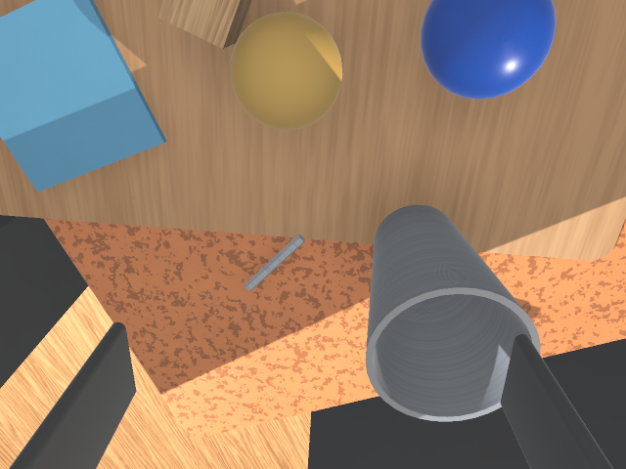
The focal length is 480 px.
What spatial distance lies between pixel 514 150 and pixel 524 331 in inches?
4.44

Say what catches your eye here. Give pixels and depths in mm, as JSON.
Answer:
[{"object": "ball", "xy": [486, 44], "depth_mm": 191}, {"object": "cup", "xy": [443, 333], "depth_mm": 256}, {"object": "tile", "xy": [56, 89], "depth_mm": 259}]

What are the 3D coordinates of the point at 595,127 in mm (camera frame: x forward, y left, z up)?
(259, -153, 58)

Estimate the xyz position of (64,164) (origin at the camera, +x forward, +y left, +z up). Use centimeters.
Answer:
(27.8, 14.4, 4.1)

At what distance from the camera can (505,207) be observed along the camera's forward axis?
0.925ft

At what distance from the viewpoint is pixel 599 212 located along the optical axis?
0.281 m

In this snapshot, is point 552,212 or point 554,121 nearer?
point 554,121

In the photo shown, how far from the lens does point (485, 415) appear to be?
24.65 inches

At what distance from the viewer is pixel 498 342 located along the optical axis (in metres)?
0.226

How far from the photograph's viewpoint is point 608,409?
22.55 inches

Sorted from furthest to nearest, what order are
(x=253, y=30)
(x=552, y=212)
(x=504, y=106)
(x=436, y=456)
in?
(x=436, y=456)
(x=552, y=212)
(x=504, y=106)
(x=253, y=30)

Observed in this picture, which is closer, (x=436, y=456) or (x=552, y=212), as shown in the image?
(x=552, y=212)

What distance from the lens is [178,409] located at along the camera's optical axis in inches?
14.61

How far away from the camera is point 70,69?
254mm

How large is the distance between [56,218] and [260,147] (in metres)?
0.139

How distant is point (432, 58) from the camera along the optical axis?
210 millimetres

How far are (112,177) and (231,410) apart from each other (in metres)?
0.198

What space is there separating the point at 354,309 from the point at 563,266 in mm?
135
